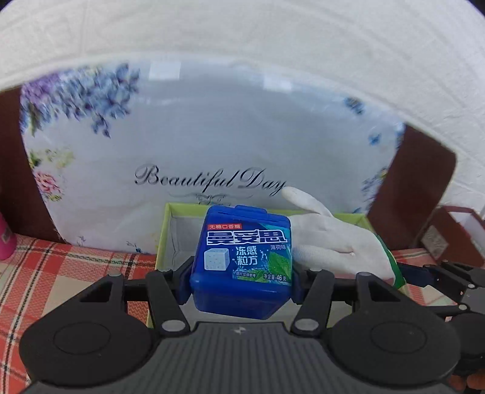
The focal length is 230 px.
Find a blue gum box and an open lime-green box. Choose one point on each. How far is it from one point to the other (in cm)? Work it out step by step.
Blue gum box: at (245, 258), depth ≈ 11.2 cm
Open lime-green box: at (164, 233), depth ≈ 23.0 cm
Difference across the image ≈ 8.3 cm
Depth difference = 23.0 − 11.2 = 11.8 cm
Total distance = √(difference across the image² + depth difference²) = √(8.3² + 11.8²) = 14.4 cm
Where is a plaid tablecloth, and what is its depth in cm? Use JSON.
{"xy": [61, 273], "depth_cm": 24.1}
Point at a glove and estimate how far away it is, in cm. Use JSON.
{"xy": [330, 242], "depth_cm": 14.5}
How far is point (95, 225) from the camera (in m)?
0.272
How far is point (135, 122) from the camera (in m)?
0.196
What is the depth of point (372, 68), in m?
0.200
